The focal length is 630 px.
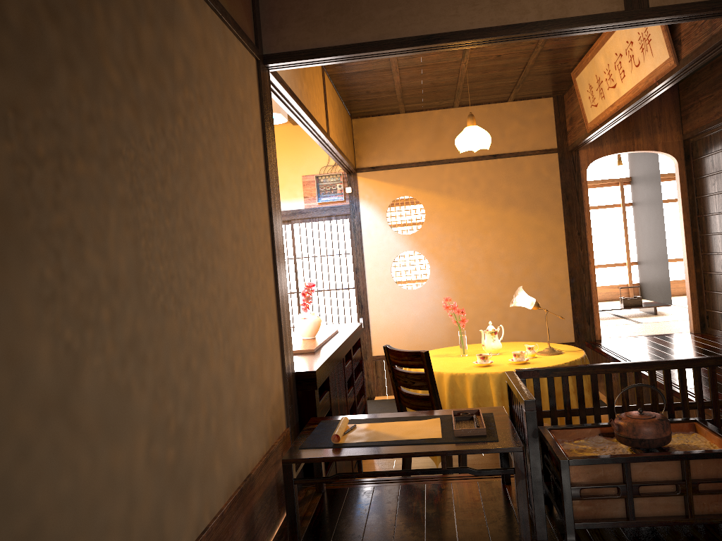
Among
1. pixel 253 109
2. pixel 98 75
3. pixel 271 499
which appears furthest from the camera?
pixel 253 109

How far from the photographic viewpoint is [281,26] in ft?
9.66

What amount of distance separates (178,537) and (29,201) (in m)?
0.97

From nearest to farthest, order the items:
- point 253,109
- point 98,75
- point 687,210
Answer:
point 98,75 → point 253,109 → point 687,210

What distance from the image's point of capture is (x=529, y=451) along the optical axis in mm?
2218

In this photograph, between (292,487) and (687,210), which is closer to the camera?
(292,487)

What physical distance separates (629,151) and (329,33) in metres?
4.65

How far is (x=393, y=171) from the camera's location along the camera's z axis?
6775 mm

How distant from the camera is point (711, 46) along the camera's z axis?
10.7 feet

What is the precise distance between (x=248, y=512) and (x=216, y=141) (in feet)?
4.25

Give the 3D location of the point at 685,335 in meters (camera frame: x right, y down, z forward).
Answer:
(3.31, 0.85, 6.37)

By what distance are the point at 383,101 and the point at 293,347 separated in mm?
3268

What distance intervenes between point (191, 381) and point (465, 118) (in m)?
5.47

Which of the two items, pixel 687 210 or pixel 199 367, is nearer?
pixel 199 367

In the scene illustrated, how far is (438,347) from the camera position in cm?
672

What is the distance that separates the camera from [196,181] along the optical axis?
197cm

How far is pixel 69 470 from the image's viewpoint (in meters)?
1.17

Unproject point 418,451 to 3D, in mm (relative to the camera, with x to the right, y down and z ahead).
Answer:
(208, 721, 2266)

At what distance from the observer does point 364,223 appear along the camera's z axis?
6802 millimetres

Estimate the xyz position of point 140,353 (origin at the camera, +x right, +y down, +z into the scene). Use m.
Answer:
(-0.53, 0.24, 1.49)

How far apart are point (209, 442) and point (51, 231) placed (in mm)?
942

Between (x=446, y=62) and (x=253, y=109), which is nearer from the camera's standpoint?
(x=253, y=109)

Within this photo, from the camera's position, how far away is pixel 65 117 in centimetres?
126
